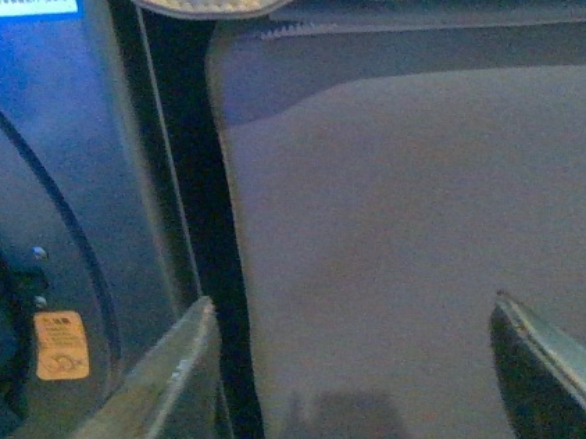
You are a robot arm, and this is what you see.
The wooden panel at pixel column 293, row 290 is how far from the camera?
Wooden panel not found
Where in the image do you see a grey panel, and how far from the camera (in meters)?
column 435, row 234, 0.30 m
